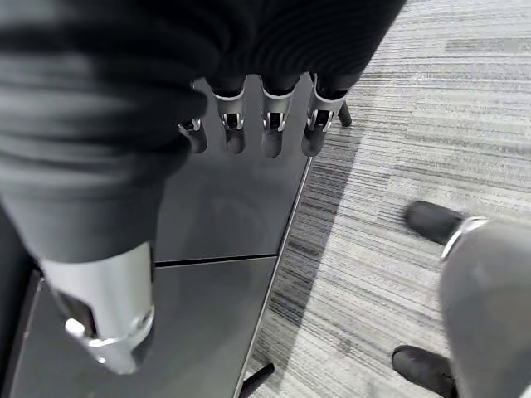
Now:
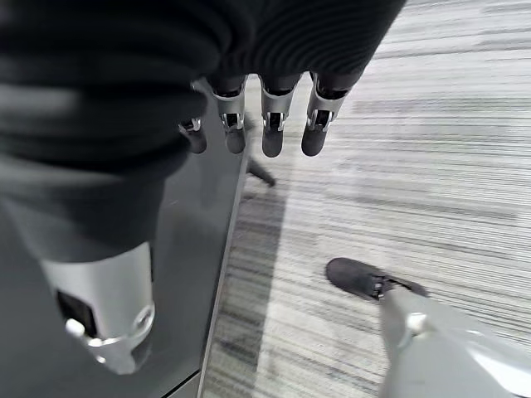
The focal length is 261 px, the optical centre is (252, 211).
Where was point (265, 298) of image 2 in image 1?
[326, 232]
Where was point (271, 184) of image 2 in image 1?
[347, 124]
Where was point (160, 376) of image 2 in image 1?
[249, 244]
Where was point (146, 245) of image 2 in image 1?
on the gripper
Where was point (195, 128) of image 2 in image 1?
on the gripper
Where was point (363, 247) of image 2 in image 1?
[439, 188]
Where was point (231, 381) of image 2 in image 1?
[284, 303]
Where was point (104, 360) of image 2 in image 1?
on the gripper
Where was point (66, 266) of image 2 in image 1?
on the gripper
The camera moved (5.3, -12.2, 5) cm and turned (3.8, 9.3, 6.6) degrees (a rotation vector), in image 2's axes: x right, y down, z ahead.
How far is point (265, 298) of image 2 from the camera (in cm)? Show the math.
In image 1: (326, 232)
Lens distortion: small
Without the rotation = (326, 232) rotated by (-3.8, -9.3, -6.6) degrees = (285, 243)
Parallax in y = 243 - 298 = -55 px
Pixels from centre = 243 - 211 = 32 px
Depth = (focal length · move down - pixels from centre · move ahead) / parallax = (261 · (-12.2) - 32 · 5) / (-55) = (-3184.2 - 160) / (-55) = -3344.2 / (-55) = 60.8 cm
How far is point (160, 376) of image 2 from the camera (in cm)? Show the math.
In image 1: (249, 244)
Lens distortion: small
Without the rotation = (249, 244) rotated by (-3.8, -9.3, -6.6) degrees = (211, 265)
Parallax in y = 265 - 376 = -111 px
Pixels from centre = 265 - 211 = 54 px
Depth = (focal length · move down - pixels from centre · move ahead) / parallax = (261 · (-12.2) - 54 · 5) / (-111) = (-3184.2 - 270) / (-111) = -3454.2 / (-111) = 31.1 cm
